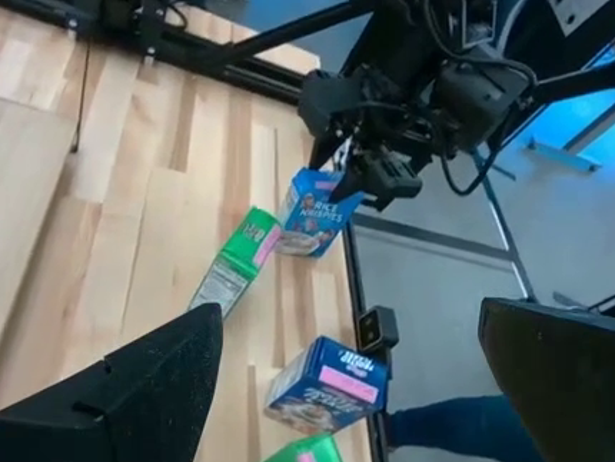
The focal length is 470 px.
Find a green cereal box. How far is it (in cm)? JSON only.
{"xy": [238, 263], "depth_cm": 42.1}
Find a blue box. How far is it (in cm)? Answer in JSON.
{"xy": [326, 389], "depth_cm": 40.9}
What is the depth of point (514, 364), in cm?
9.2
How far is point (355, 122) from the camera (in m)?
0.44
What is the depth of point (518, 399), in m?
0.09
